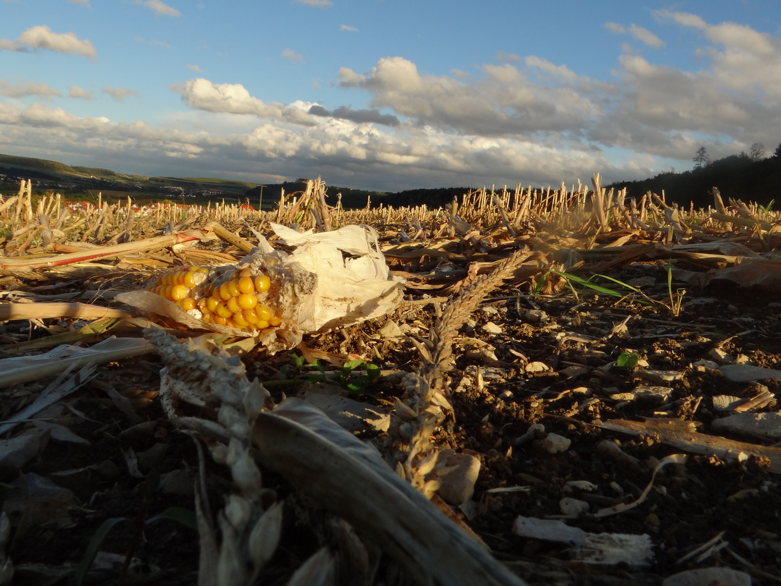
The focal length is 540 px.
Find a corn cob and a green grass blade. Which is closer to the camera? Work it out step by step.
Corn cob: at (220, 296), depth ≈ 36.2 cm
Green grass blade: at (587, 284), depth ≈ 44.9 cm
Comparison: 36.2 < 44.9
Answer: corn cob
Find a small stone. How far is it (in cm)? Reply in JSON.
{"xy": [459, 477], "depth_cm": 22.5}
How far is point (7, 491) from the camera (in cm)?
22.3
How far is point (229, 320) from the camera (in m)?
0.367
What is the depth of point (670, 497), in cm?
23.0
